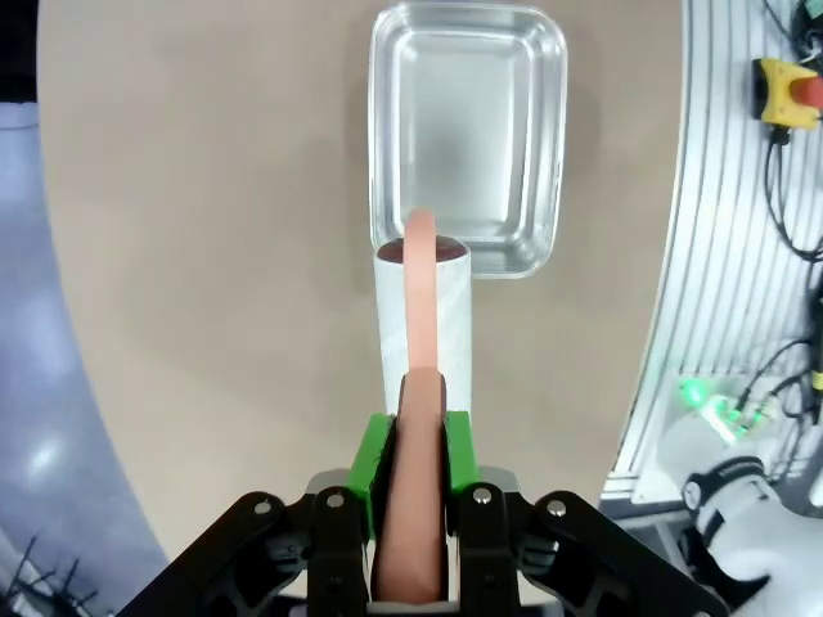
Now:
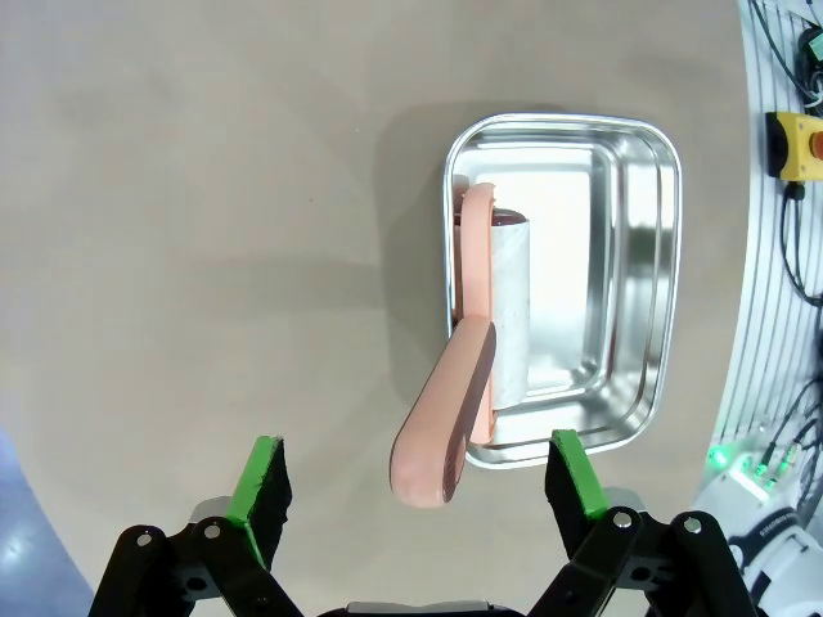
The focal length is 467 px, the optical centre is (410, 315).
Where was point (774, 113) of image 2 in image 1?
[760, 60]
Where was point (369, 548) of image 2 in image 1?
[322, 368]
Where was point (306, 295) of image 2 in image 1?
[290, 139]
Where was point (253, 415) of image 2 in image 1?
[244, 232]
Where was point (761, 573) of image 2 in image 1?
[716, 513]
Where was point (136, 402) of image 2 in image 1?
[161, 219]
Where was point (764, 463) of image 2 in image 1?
[738, 409]
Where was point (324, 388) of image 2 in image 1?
[297, 213]
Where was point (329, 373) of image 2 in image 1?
[301, 201]
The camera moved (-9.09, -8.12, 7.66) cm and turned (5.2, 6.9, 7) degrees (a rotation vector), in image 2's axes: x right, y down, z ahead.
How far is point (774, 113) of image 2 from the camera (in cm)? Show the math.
Match in image 1: (760, 60)
Lens distortion: too large to triangulate
Depth by eye ≈ 38.3 cm
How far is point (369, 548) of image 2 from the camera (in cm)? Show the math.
Match in image 1: (322, 368)
Lens distortion: too large to triangulate
Depth by eye ≈ 33.2 cm
